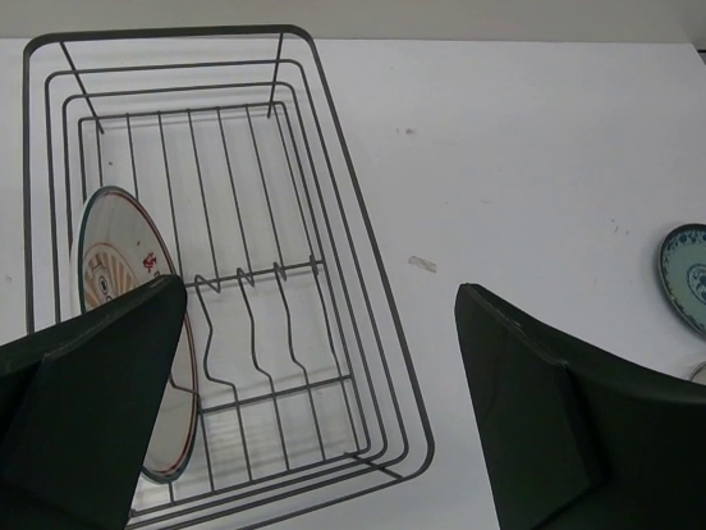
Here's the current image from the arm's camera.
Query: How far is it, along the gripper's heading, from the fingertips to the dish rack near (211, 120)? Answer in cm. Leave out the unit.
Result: 35.9
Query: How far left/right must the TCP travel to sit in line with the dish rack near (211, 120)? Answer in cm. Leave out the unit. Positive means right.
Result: -13.4
